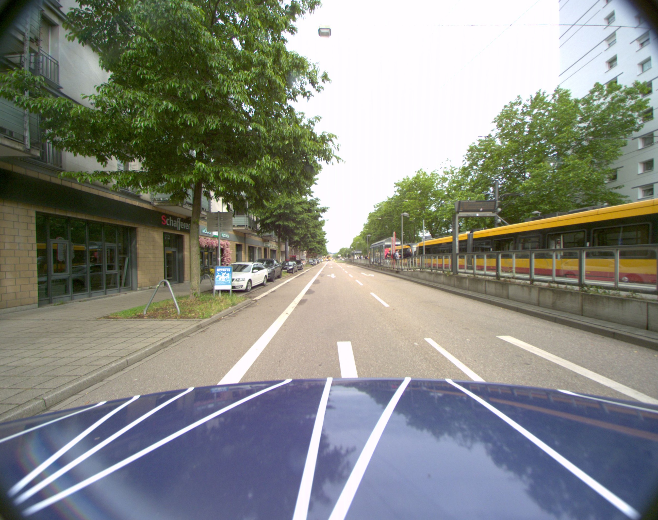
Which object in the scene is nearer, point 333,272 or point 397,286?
point 397,286

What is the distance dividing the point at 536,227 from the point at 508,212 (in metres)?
22.8

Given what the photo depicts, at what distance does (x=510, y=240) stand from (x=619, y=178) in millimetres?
27914

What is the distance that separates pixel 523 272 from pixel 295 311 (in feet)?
45.0

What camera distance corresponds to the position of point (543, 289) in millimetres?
5872

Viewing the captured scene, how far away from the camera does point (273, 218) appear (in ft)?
68.7

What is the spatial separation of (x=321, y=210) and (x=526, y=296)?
19.2m

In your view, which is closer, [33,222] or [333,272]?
[33,222]

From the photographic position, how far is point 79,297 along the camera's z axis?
8.55 metres

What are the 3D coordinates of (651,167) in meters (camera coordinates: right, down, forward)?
(34.95, -10.32, 25.14)

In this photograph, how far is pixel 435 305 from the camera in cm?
785

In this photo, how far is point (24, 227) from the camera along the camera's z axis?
676 cm

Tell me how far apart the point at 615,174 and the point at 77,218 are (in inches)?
1922

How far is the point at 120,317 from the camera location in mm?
6438

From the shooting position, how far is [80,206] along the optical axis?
813 centimetres

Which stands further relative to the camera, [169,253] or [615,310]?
[169,253]

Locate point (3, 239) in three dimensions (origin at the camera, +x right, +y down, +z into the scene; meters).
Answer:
(-8.95, -0.62, 6.32)

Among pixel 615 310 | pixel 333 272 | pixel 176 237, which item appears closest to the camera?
pixel 615 310

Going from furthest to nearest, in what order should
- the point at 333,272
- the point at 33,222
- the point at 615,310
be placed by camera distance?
the point at 333,272 > the point at 33,222 > the point at 615,310

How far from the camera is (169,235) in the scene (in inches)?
529

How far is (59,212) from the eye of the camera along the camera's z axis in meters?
7.55

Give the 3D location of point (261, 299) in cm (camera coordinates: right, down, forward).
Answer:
(-303, 163, 1018)

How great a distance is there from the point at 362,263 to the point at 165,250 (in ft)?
99.9
